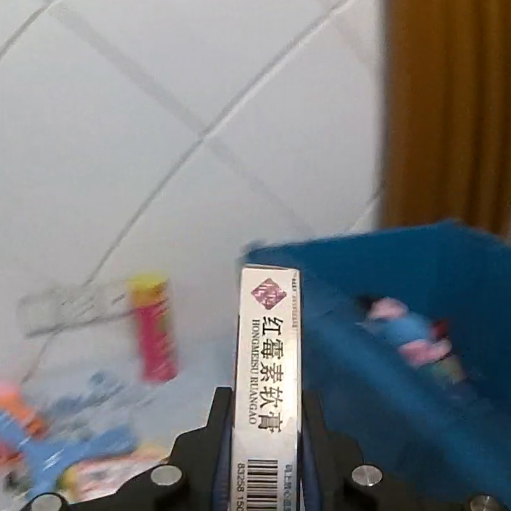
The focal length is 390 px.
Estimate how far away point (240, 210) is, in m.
0.806
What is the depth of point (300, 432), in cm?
9.9
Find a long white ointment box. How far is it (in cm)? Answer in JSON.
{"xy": [267, 372], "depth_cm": 10.4}
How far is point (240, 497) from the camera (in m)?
0.092
